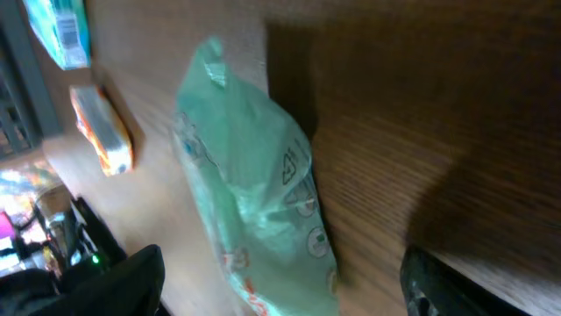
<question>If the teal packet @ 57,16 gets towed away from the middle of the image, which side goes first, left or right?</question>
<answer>left</answer>
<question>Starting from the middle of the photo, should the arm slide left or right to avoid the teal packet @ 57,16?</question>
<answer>right</answer>
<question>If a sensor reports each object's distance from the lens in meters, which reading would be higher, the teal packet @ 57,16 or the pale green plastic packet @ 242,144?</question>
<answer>the teal packet</answer>
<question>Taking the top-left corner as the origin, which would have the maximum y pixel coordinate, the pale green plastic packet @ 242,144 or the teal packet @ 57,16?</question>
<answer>the pale green plastic packet</answer>
